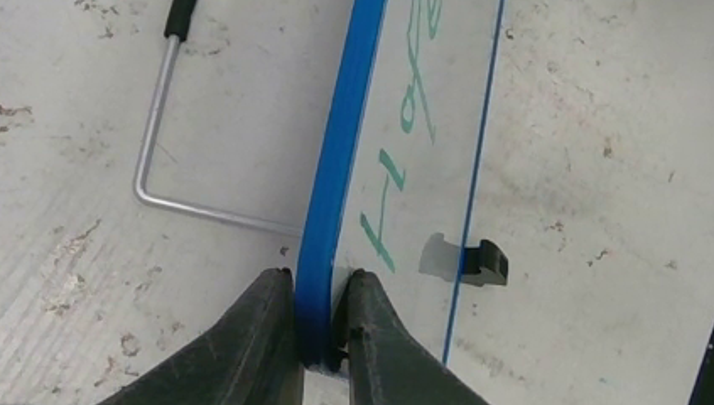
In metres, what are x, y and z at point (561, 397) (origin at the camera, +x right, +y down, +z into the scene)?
(0.099, 0.095, 0.355)

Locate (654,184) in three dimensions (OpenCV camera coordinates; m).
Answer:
(0.162, -0.010, 0.399)

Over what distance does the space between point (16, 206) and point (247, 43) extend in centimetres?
12.5

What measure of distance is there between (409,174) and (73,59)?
0.20 m

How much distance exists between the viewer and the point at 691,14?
43.4cm

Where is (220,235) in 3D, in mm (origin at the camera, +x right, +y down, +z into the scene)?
(-60, 14, 318)

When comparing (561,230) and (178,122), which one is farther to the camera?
(561,230)

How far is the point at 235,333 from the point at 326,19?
27.2 centimetres

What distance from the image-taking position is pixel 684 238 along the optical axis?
1.306 ft

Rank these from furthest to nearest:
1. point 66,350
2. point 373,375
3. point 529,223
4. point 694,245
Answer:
point 694,245
point 529,223
point 66,350
point 373,375

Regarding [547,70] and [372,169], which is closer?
[372,169]

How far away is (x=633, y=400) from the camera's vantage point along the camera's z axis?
36.7cm

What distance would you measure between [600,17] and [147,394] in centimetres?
38.6

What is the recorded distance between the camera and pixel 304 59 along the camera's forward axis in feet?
1.14

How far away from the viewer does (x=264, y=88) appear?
0.34 meters

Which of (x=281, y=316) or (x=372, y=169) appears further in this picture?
(x=372, y=169)

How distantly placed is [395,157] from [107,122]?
0.629ft

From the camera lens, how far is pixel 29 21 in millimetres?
311

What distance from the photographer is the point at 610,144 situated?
39.5cm

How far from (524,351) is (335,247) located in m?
0.25

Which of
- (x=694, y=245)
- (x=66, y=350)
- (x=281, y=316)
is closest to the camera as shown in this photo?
(x=281, y=316)

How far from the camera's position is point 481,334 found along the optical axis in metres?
0.35

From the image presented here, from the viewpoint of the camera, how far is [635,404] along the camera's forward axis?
1.205ft
